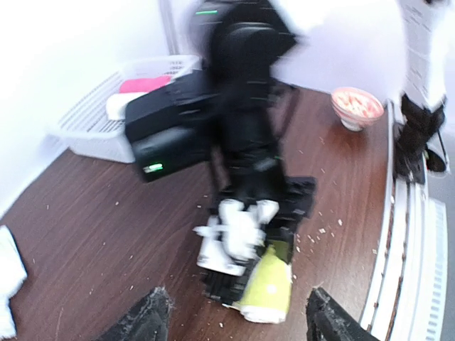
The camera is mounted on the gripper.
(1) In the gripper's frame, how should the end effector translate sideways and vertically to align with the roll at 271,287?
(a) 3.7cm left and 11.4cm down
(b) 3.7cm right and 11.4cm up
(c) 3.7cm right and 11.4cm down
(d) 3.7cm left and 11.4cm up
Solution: c
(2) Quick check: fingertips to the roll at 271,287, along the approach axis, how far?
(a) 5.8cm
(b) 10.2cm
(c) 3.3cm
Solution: b
